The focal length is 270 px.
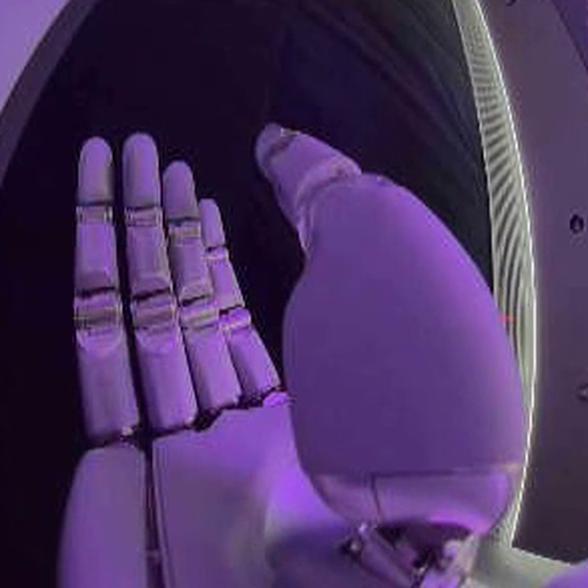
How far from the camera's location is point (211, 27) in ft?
2.023

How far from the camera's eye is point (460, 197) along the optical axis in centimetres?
118.5

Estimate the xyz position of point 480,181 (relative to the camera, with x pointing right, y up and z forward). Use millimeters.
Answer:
(1097, 490, 1310)

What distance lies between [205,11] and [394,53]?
88.2 centimetres

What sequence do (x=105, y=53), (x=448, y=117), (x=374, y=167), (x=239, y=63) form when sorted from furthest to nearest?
(x=448, y=117) > (x=374, y=167) > (x=239, y=63) > (x=105, y=53)

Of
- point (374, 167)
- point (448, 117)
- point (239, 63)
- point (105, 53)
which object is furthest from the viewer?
point (448, 117)

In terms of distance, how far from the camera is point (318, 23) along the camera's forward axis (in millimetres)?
803

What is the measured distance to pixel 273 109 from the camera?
71.0 centimetres

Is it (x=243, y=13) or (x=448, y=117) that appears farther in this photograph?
(x=448, y=117)

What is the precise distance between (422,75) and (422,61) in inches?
3.82

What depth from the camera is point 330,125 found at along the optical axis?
2.641ft

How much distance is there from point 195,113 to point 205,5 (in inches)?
13.05

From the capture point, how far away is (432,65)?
1179 mm

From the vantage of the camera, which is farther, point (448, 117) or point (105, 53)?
point (448, 117)

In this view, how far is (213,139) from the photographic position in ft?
2.055

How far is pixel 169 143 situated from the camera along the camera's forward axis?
1.874ft

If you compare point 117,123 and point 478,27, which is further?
point 478,27

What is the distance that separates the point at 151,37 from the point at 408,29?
1.305 metres

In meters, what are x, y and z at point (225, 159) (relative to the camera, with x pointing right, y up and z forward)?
(-0.175, 0.271, 0.642)

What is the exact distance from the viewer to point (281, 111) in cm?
72.2

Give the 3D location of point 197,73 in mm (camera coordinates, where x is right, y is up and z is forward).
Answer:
(-263, 471, 603)

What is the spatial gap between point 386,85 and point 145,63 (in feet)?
3.031

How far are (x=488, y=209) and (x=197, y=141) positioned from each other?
1508mm
